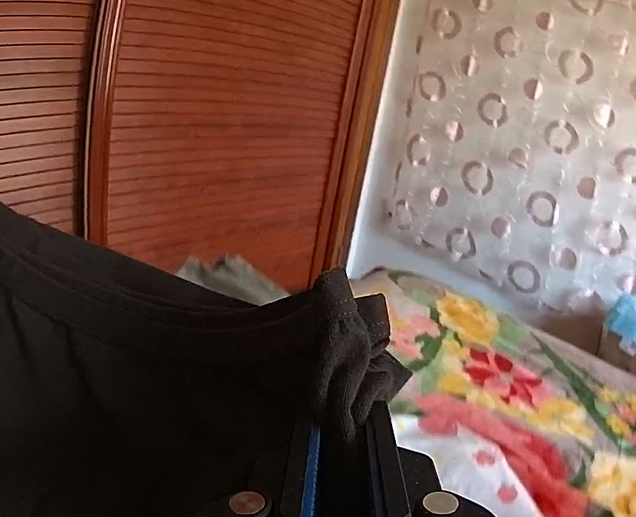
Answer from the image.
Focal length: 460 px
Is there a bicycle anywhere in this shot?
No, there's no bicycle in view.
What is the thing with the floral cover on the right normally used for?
Sleeping or resting on
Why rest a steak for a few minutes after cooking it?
So it keeps more of its juices
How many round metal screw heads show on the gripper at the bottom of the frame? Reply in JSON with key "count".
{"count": 2}
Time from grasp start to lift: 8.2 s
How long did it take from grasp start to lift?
It took 8.2 s from grasp start to lift.
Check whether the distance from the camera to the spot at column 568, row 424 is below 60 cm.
Nope.
